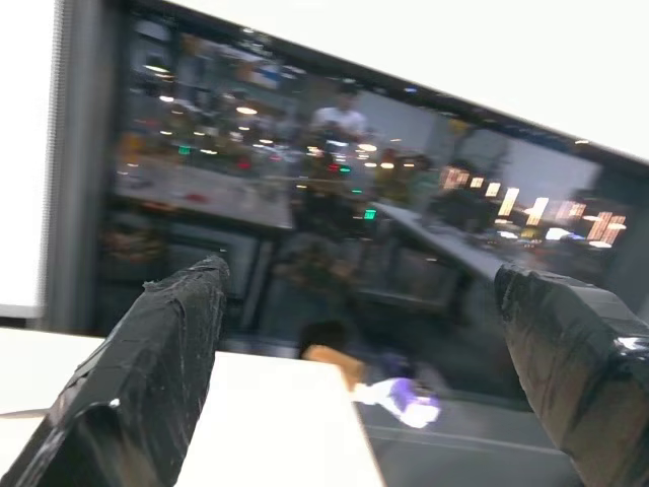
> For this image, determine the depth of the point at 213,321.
91 mm
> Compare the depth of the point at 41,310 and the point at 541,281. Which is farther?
The point at 41,310
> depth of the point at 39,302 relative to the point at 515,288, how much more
643 mm
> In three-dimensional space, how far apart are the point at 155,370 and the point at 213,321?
29 mm
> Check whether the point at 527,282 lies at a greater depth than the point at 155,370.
Yes
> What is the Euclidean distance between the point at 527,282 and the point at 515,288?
5 mm
